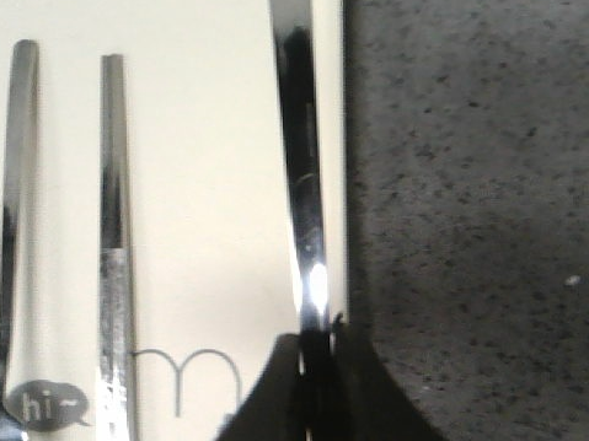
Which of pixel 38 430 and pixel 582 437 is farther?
pixel 38 430

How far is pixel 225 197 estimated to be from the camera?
22.4 centimetres

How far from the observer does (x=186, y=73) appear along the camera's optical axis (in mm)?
231

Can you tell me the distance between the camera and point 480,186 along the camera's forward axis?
21.0 cm

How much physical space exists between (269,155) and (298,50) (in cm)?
12.2

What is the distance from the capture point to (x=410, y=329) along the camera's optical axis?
0.686ft

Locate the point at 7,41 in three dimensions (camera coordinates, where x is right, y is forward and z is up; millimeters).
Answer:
(-114, 246, 72)

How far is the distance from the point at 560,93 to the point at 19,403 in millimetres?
225

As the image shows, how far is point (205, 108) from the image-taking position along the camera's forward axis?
9.01 inches

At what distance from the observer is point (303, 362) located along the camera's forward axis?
3.92 inches

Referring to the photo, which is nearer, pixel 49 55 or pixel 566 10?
pixel 566 10

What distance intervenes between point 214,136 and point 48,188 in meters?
0.068

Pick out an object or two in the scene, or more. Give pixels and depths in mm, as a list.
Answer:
- fork [10,226]: 237 mm
- chopsticks [114,262]: 228 mm
- slim shiny spoon handle [300,150]: 109 mm

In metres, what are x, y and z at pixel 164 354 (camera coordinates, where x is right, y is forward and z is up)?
(-0.047, 0.223, -0.049)

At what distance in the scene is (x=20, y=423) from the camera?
0.229 metres

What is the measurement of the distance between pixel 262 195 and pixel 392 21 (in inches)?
3.15

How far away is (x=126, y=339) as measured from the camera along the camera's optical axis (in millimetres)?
226

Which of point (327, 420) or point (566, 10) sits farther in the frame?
point (566, 10)
